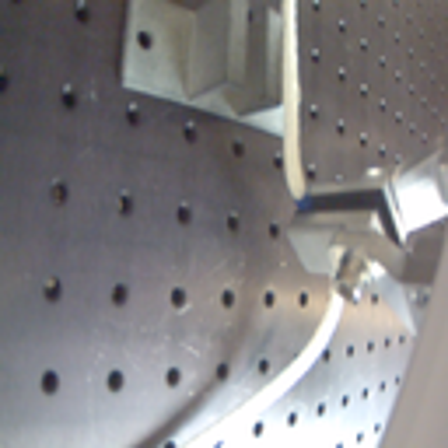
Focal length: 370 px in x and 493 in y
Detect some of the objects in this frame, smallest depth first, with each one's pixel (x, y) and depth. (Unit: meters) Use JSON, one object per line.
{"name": "silver metal bracket", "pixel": [222, 57], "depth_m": 0.121}
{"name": "white tube", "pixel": [292, 92], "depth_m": 0.132}

